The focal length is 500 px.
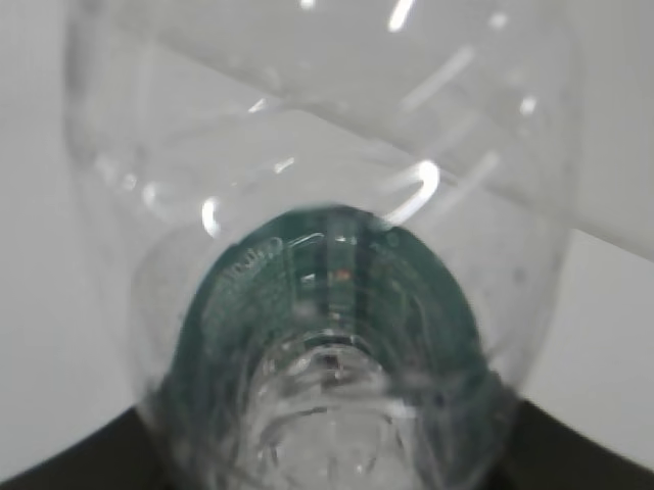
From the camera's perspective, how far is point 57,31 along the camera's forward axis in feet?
1.644

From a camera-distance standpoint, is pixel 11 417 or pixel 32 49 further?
pixel 32 49

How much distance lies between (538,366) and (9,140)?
1.429ft

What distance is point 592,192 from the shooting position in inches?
19.12

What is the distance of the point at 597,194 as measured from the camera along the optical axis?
0.485 metres

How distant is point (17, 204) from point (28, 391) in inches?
5.61

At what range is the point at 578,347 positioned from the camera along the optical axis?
398 millimetres

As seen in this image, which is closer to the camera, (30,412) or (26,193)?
(30,412)

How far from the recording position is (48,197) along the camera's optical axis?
362 millimetres

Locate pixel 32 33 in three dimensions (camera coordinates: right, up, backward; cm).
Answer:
(-28.7, 18.8, -48.8)

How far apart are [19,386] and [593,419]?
1.197 ft

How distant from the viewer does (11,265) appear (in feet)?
1.046

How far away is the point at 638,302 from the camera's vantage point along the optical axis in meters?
0.457

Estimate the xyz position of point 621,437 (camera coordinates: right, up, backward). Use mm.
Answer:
(203, -147, -351)

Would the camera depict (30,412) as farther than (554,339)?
No

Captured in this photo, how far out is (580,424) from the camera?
0.350 metres

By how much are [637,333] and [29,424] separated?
44.9cm

